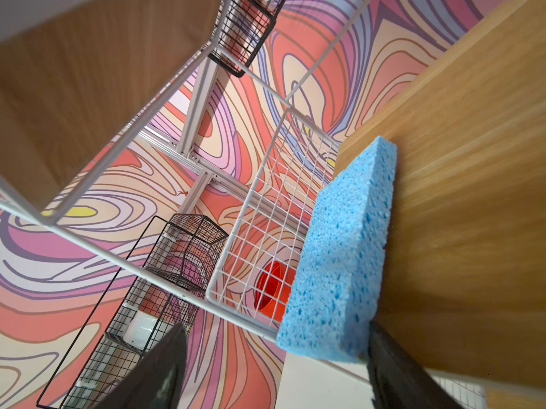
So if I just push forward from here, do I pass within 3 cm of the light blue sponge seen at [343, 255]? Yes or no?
no
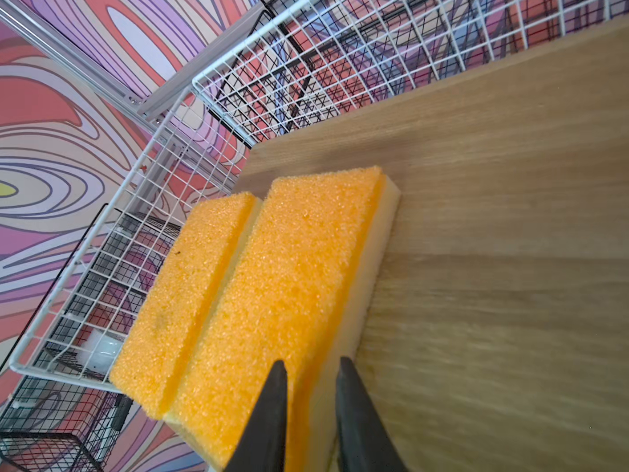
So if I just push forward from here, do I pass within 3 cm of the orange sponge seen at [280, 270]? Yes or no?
yes
